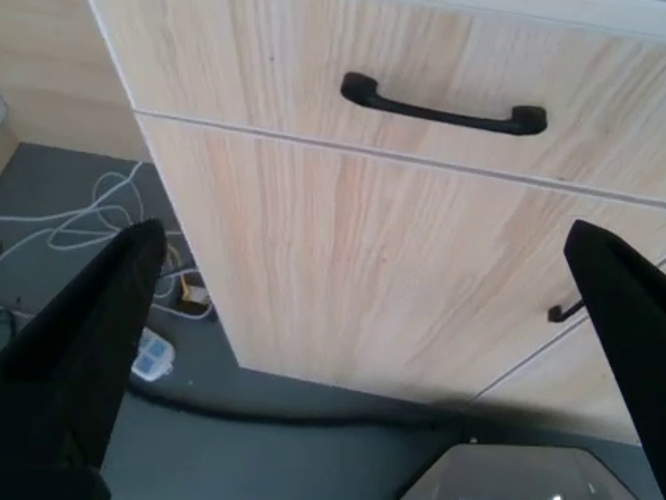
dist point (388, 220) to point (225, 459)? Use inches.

Roughly 27.0 inches in a straight line.

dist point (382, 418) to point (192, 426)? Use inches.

Roughly 14.0 inches in a straight line.

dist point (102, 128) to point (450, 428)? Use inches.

Roughly 36.8 inches in a straight line.

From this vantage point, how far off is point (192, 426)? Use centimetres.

Roughly 98.1 centimetres from the viewpoint.

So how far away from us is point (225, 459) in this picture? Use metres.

It's roughly 0.958 metres from the lens.

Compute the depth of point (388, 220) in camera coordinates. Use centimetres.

About 46.2 centimetres.

